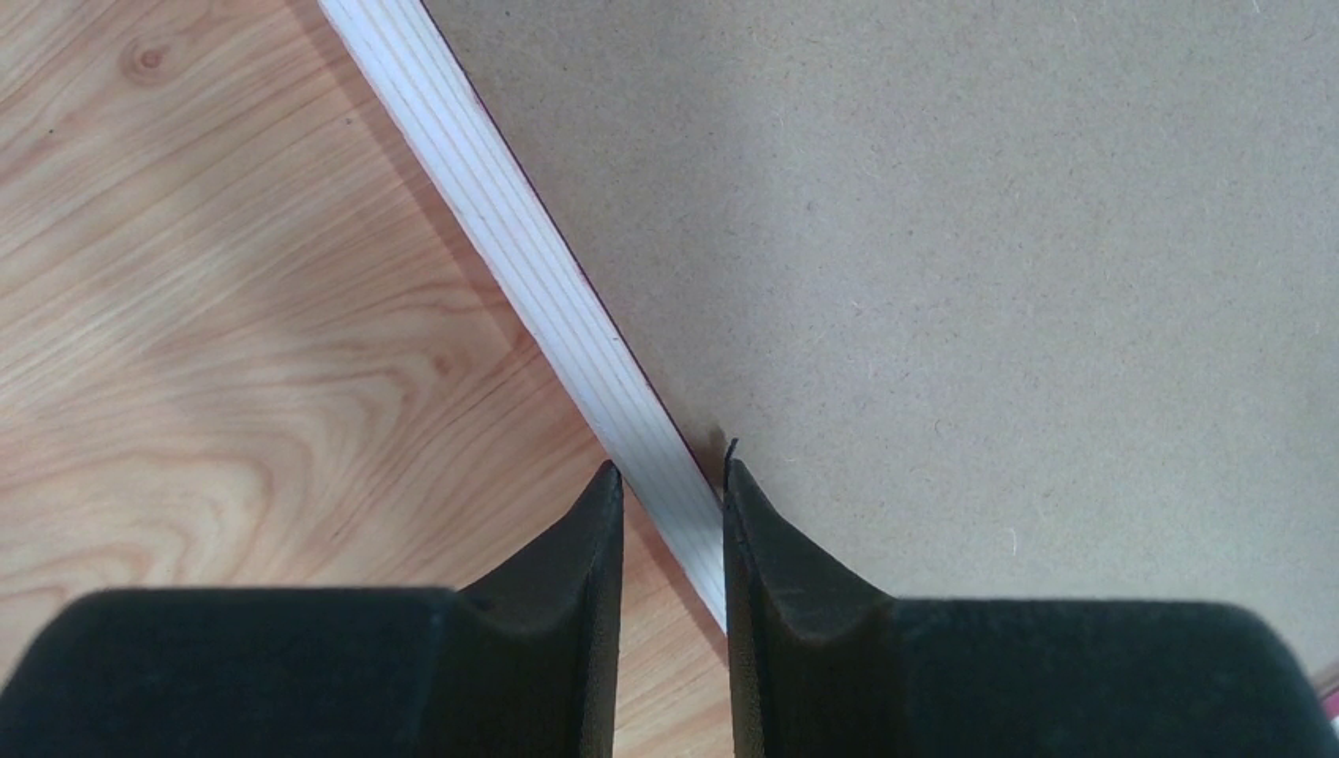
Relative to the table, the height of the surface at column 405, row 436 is 0.0 cm.
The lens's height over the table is 14.7 cm.
